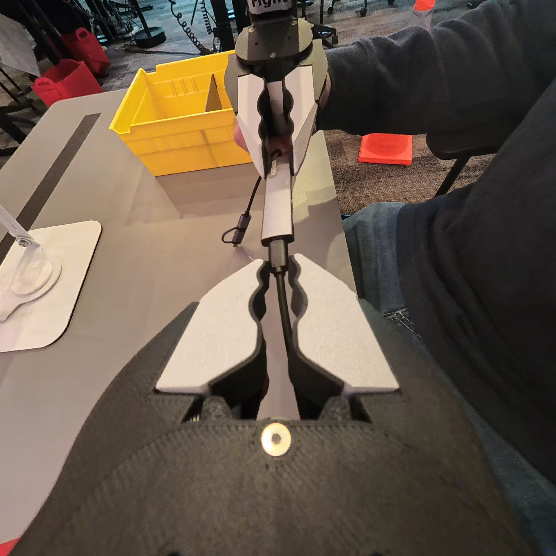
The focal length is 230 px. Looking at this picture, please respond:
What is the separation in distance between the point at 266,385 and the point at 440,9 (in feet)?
12.118

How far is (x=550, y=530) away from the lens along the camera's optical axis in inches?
7.56

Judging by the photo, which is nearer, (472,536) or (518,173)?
(472,536)

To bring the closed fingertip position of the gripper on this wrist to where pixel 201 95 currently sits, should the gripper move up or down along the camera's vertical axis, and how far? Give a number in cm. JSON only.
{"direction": "up", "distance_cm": 38.7}

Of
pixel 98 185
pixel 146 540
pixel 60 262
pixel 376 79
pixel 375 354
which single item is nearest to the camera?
pixel 146 540

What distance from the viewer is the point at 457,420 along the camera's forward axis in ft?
0.183

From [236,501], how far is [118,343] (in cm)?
34.1

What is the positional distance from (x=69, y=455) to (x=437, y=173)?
1.687 m

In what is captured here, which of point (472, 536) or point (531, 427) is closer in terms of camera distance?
point (472, 536)

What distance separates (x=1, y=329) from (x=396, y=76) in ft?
2.068

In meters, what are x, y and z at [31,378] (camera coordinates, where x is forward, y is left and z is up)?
(0.302, 0.320, -0.130)

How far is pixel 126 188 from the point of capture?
46.1 centimetres

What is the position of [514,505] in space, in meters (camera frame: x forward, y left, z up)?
(0.200, -0.202, -0.195)

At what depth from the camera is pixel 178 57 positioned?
2523mm

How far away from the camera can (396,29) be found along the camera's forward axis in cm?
220.8

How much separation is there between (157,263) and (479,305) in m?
0.419

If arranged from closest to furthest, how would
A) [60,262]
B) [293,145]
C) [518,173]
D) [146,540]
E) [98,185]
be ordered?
[146,540], [293,145], [518,173], [60,262], [98,185]

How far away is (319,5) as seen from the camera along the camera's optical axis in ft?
8.884

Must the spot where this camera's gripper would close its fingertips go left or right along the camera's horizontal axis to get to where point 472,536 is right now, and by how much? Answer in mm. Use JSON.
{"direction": "right", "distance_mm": 31}

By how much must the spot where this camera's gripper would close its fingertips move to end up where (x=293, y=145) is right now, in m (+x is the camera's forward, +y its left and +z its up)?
(0.048, -0.012, 0.098)

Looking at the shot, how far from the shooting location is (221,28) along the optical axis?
1.385 metres

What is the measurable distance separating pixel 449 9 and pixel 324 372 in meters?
3.709

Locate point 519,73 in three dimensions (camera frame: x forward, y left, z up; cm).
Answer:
(25.6, -26.5, 22.5)

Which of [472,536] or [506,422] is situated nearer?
[472,536]

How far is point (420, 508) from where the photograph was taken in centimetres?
4.0

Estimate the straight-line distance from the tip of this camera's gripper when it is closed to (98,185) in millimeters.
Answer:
527

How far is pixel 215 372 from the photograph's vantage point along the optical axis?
0.066 meters
